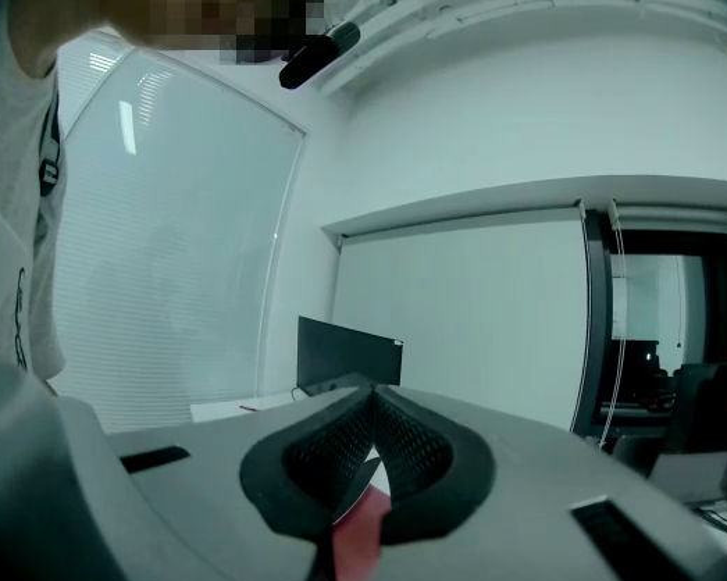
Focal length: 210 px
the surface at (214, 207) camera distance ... 91.0 cm
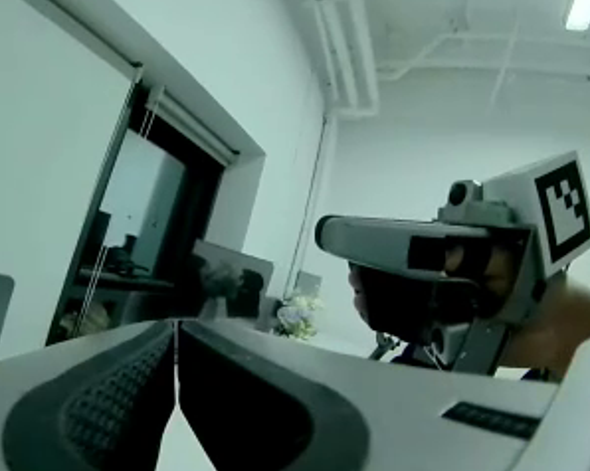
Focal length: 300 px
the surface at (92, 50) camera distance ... 68.1 cm
